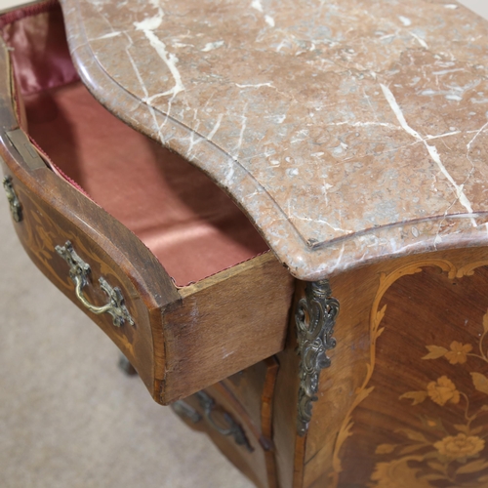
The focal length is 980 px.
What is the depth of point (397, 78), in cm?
104.9
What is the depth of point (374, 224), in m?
0.885
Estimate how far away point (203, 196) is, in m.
1.300
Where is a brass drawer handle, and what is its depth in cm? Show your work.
Location: (82, 281)
Edge pixels: (57, 246), (131, 324)
Apparent size = √((131 − 57)² + (324 − 246)²) = 108 px
Actual size ≈ 10.9 cm
Depth = focal length × actual size ÷ apparent size = 980 × 10.9 ÷ 108 = 98.9 cm
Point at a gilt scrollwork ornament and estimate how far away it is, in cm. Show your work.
Location: (314, 344)
Edge pixels: (301, 435), (320, 281)
Apparent size = √((320 − 301)² + (435 − 281)²) = 155 px
Actual size ≈ 14.9 cm
Depth = focal length × actual size ÷ apparent size = 980 × 14.9 ÷ 155 = 94.2 cm
